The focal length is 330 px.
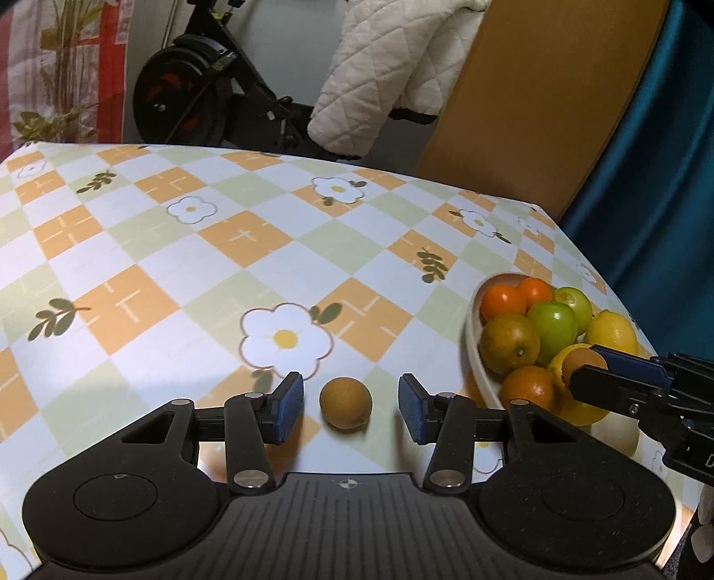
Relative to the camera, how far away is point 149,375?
0.15 m

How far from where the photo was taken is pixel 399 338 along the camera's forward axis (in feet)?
0.73

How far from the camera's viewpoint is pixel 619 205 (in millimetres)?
472

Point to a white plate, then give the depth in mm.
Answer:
(472, 357), 193 mm

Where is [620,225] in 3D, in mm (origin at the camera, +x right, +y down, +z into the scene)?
(527, -149, 477)

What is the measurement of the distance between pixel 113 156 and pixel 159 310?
0.24 meters

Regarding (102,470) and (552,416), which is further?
(552,416)

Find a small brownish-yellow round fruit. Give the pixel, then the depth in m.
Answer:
(346, 403), 0.149 m

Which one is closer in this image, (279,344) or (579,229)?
(279,344)

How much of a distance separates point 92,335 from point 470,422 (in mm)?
194

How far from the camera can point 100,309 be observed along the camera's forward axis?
163 millimetres

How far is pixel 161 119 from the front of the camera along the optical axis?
0.92 metres

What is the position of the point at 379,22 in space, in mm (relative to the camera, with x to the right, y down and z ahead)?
(63, -593, 524)

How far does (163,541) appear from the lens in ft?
0.12

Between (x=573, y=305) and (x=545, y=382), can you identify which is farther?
(x=573, y=305)

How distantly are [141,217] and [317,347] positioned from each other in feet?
0.59

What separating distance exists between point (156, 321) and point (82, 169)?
240mm

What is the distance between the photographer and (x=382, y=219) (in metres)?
0.32

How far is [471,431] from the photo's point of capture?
7.8 centimetres
